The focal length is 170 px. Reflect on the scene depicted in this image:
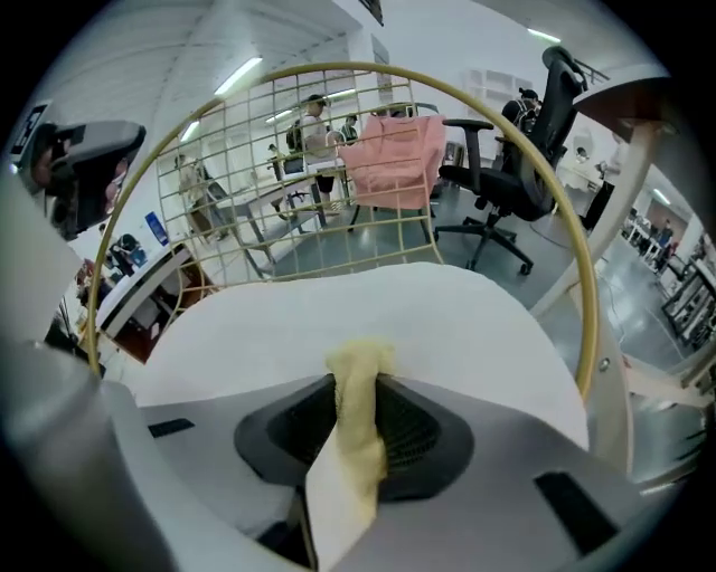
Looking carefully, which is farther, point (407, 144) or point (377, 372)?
point (407, 144)

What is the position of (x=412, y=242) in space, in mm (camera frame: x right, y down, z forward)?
(367, -318, 1110)

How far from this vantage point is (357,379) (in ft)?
0.32

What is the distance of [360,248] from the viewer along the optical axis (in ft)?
3.77

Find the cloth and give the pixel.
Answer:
(358,415)

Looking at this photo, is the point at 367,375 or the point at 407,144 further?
the point at 407,144

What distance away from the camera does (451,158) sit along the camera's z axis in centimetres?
183.2

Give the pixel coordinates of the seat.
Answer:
(369, 307)

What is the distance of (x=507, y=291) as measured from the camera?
0.70 m

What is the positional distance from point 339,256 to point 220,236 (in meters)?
2.93

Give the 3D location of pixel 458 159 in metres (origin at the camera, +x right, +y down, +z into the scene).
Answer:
(1.364, -1.792, 1.768)

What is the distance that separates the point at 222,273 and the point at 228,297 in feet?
6.74

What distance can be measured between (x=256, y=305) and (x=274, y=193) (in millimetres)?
1062

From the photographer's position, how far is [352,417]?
0.307ft

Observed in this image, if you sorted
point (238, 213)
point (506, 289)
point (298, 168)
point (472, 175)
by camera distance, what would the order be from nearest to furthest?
point (472, 175)
point (506, 289)
point (238, 213)
point (298, 168)

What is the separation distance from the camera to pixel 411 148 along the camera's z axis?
104.0 centimetres

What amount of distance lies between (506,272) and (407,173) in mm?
810

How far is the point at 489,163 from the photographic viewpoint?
1.62 meters

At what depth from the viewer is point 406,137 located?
102.6cm
